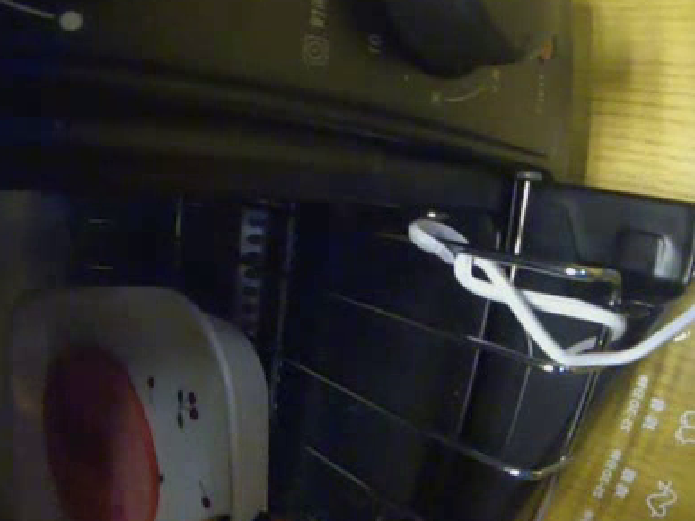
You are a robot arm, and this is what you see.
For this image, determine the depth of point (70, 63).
0.062 m
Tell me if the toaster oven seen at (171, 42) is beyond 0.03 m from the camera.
yes
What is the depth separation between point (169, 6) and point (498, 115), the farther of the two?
0.051 m
